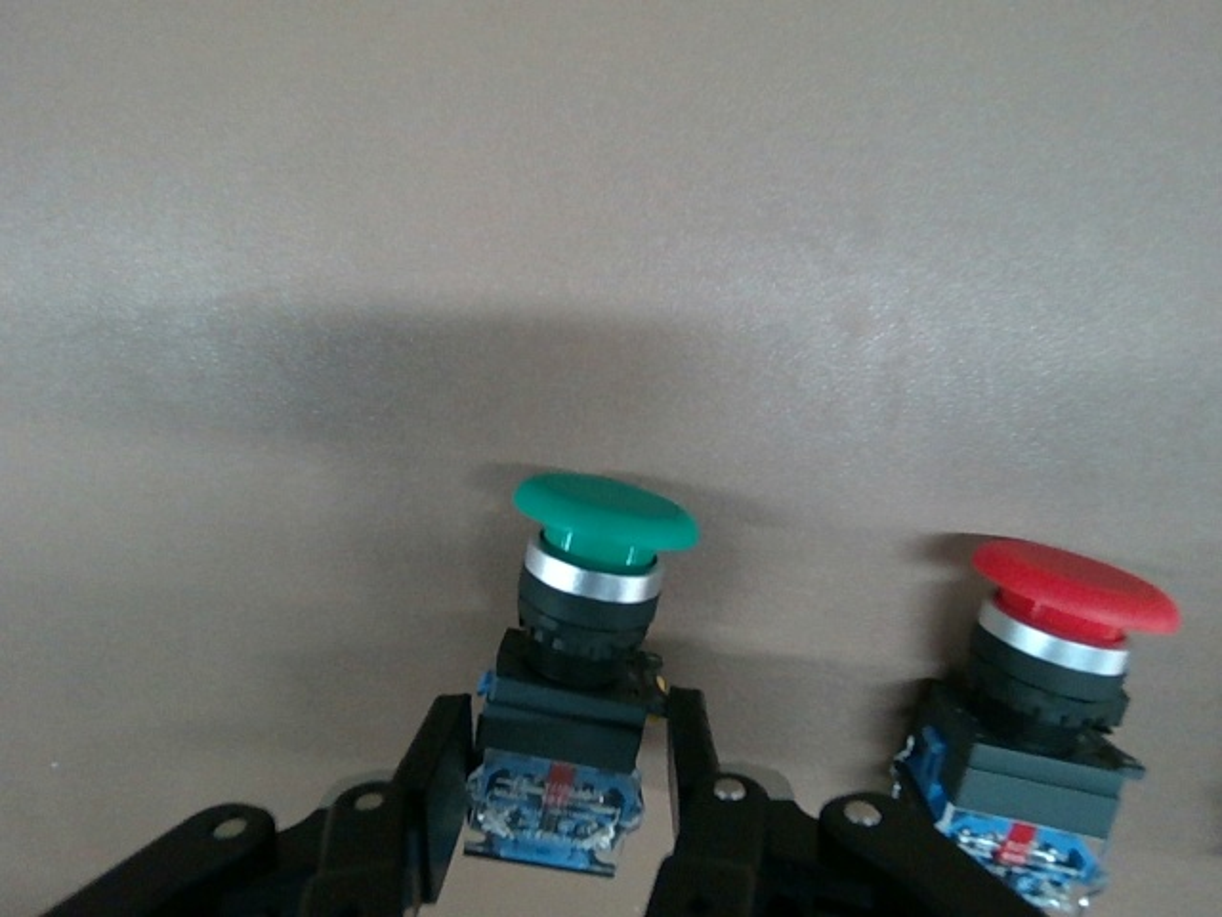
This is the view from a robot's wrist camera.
Would turning the camera right swing it toward or away from the red-capped button near 1072,597?
toward

After a top-bottom mirror of this image, would the red-capped button near 1072,597 sit in the left or right half?
right

